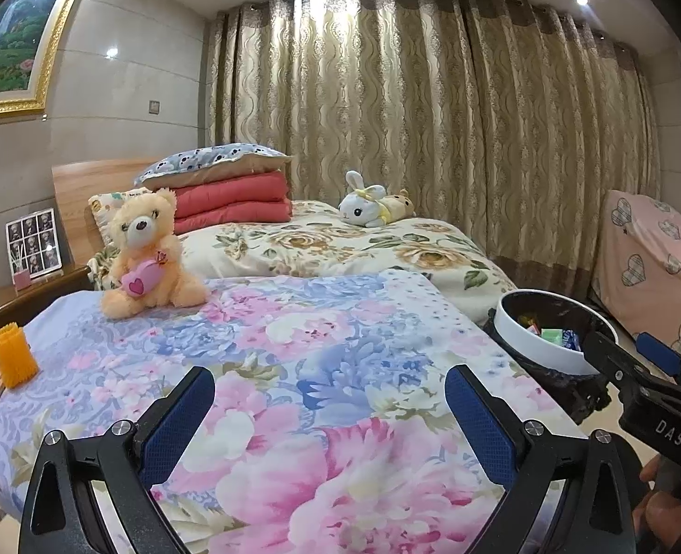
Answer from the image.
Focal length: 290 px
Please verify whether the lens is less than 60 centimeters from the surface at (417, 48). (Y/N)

N.

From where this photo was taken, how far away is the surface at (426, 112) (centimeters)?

That's 146.9 centimeters.

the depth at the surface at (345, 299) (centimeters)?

Maybe 46.4 centimeters.

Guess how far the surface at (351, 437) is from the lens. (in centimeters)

19.7 centimeters, roughly.

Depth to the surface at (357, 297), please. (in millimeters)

469 millimeters from the camera.

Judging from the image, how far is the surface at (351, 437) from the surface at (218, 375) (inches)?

Around 6.1 inches.

